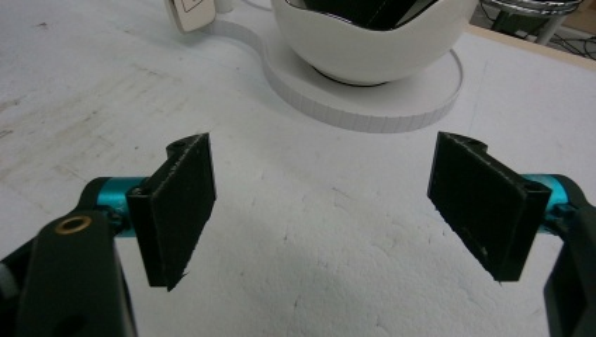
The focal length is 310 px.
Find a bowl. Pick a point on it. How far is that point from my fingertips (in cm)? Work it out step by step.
Where the fingertips would meet: pixel (321, 185), depth ~ 11.2 cm
Bowl: pixel (367, 52), depth ~ 17.8 cm
Ahead = object depth - fingertip depth = 17.8 - 11.2 = 6.6 cm
Right of the fingertips ~ 3.2 cm
Down from the fingertips ~ -7.4 cm
Straight-line distance = sqrt(ahead**2 + right**2 + down**2) = sqrt(6.6**2 + 3.2**2 + (-7.4)**2) = 10.4 cm
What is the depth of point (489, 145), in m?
0.216
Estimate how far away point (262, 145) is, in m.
0.198
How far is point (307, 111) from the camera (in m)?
0.219
